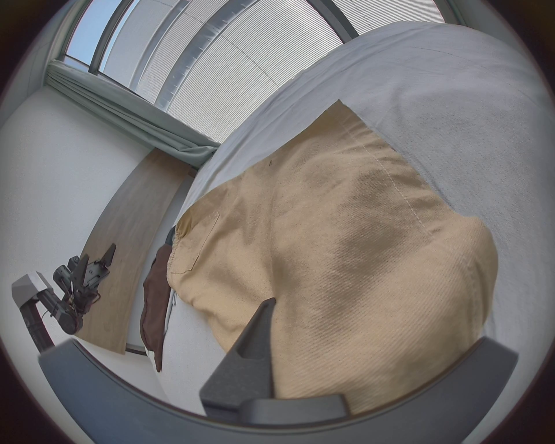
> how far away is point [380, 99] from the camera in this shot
13.4 centimetres
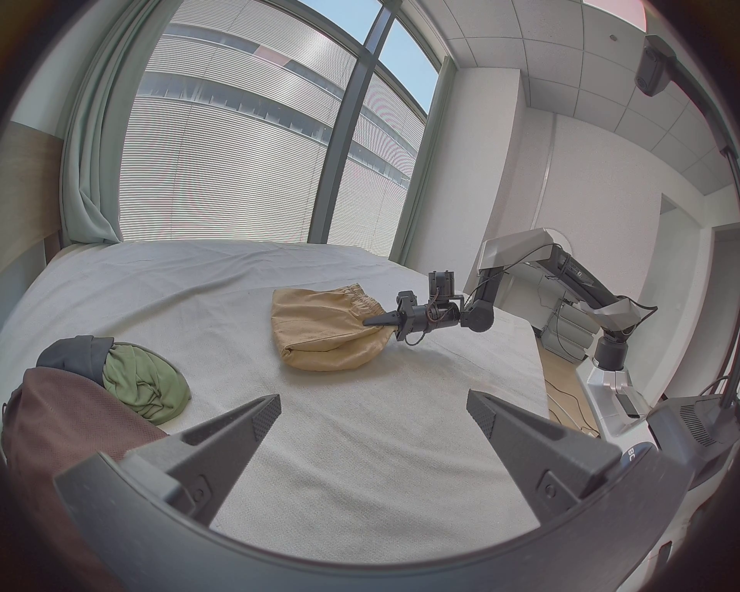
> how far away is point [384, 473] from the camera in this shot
18.8 centimetres
